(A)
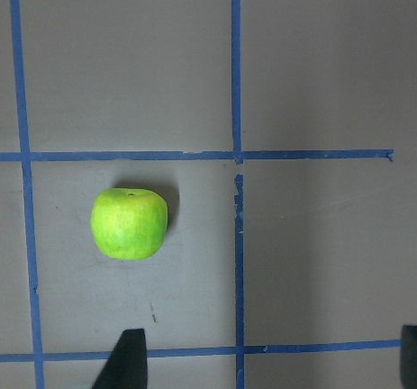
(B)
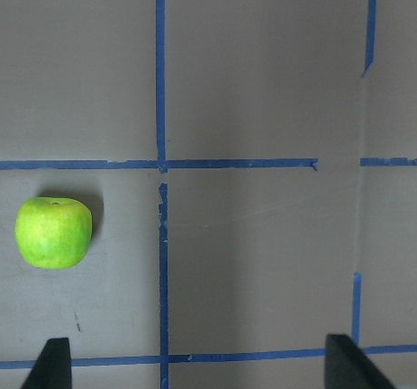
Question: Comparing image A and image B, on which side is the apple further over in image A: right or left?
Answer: right

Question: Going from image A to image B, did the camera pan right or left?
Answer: right

